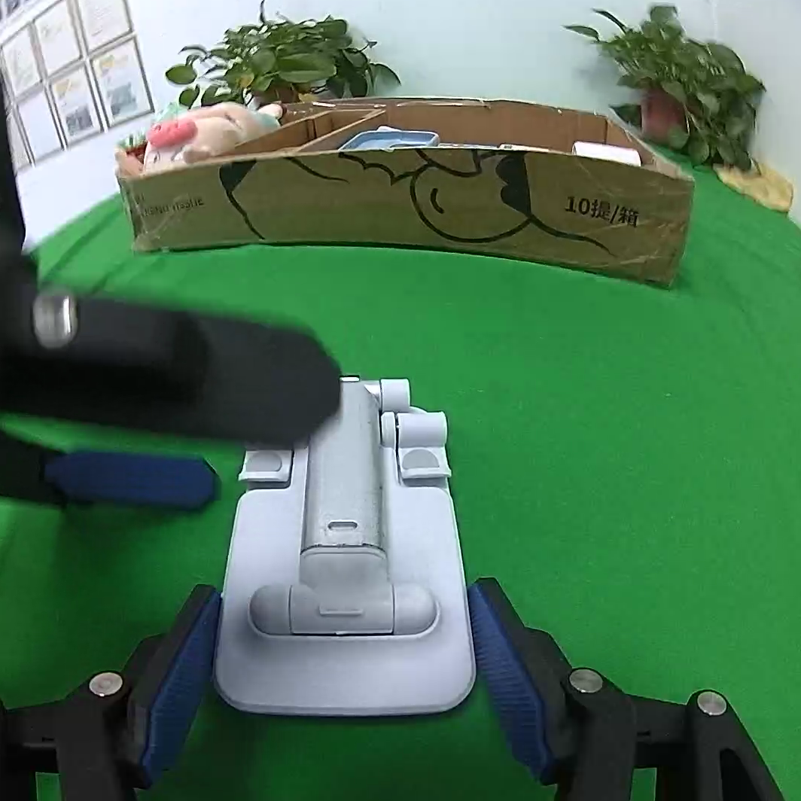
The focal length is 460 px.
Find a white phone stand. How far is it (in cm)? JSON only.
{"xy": [345, 607], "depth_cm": 11.1}
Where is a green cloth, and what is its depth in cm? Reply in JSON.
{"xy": [701, 478], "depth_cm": 14.3}
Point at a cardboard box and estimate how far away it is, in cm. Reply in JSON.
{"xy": [529, 199], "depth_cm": 23.1}
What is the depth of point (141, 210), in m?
0.32
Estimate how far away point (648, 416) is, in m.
0.17
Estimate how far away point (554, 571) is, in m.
0.13
